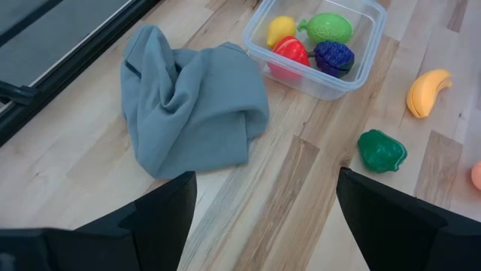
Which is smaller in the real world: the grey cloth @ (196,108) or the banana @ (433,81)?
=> the banana
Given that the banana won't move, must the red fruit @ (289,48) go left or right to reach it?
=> right
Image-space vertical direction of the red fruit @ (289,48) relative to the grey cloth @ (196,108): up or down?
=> up
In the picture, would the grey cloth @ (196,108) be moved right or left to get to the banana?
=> right
